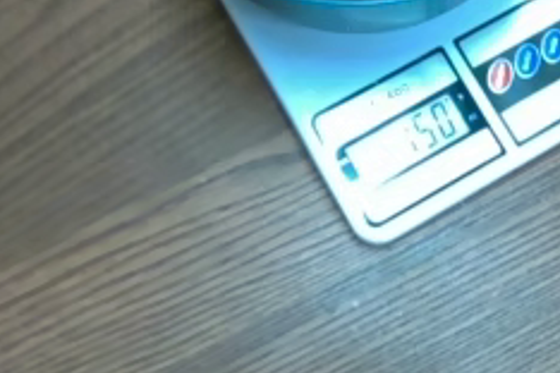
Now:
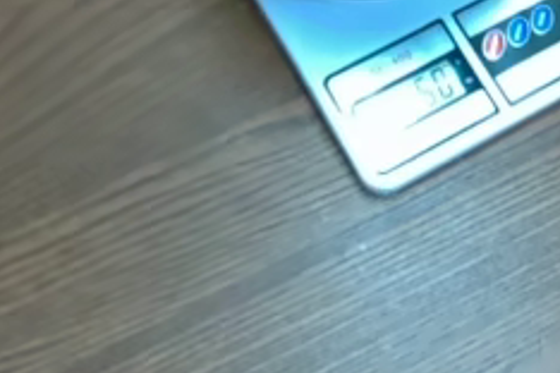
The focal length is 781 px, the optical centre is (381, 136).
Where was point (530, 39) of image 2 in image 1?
[539, 69]
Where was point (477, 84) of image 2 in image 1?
[481, 122]
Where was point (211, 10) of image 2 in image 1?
[186, 29]
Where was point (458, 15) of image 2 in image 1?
[460, 42]
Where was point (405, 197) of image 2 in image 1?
[401, 246]
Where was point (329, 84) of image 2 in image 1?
[317, 123]
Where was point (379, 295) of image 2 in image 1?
[374, 357]
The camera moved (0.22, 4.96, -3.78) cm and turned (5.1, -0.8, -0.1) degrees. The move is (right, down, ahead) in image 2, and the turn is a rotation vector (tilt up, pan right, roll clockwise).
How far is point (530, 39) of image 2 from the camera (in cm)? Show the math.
Same point in image 1: (539, 69)
Lens distortion: small
Without the rotation = (539, 69) rotated by (-5.1, 0.8, 0.1) degrees = (550, 139)
Shift in y = 139 - 39 = 100 px
Pixels from centre = 139 - 136 = 3 px
Depth = (focal length · move down - pixels from centre · move ahead) / shift = (781 · 4.96 - 3 · (-3.78)) / 100 = (3873.76 - (-11.34)) / 100 = 3885.1 / 100 = 38.9 cm
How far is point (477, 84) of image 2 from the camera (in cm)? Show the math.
Same point in image 1: (481, 122)
Lens distortion: small
Without the rotation = (481, 122) rotated by (-5.1, 0.8, 0.1) degrees = (492, 192)
Shift in y = 192 - 84 = 108 px
Pixels from centre = 192 - 136 = 56 px
Depth = (focal length · move down - pixels from centre · move ahead) / shift = (781 · 4.96 - 56 · (-3.78)) / 108 = (3873.76 - (-211.68)) / 108 = 4085.44 / 108 = 37.8 cm
